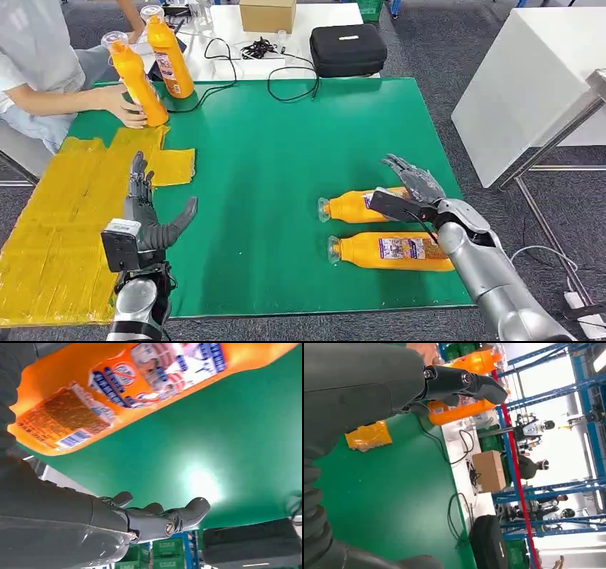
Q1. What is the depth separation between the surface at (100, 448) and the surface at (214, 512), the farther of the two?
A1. 20.7 cm.

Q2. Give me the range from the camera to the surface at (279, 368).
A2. 19.9 cm.

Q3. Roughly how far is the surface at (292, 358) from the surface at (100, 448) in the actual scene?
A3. 24.7 cm.

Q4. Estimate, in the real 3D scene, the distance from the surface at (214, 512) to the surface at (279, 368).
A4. 38.0 cm.

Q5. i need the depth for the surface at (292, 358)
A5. 19.1 cm.

